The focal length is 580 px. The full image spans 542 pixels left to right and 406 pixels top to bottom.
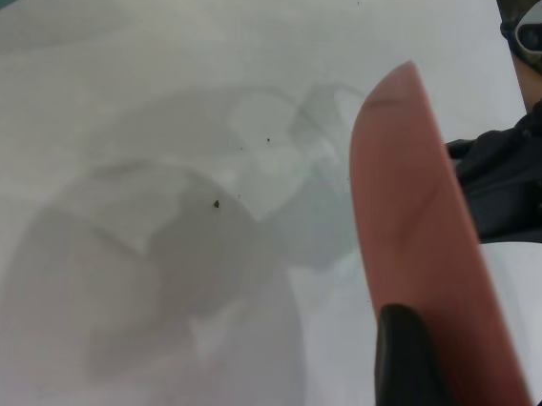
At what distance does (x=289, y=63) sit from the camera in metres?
0.42

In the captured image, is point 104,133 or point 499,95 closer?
point 104,133

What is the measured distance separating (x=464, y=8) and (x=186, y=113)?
1.353 ft

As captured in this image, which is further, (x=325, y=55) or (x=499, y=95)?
(x=499, y=95)

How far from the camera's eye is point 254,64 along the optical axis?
396 mm

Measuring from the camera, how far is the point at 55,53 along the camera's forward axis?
300 mm

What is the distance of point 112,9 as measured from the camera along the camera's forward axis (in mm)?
328

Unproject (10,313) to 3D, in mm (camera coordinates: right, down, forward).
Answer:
(-114, 48, 259)

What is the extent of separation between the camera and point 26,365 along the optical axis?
0.850 ft

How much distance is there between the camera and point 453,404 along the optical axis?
88 mm

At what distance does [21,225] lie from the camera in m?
0.27

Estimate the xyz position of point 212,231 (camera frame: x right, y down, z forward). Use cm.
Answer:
(-3.4, 1.7, 34.3)

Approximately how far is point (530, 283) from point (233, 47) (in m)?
0.42

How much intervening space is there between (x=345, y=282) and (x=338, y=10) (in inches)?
8.60

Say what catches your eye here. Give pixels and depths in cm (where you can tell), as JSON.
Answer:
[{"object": "pink plate", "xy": [416, 255]}, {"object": "white counter", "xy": [158, 93], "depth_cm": 33.8}]

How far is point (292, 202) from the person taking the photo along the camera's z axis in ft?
1.29

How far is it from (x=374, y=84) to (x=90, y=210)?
0.28 metres

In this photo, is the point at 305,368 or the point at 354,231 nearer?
the point at 305,368
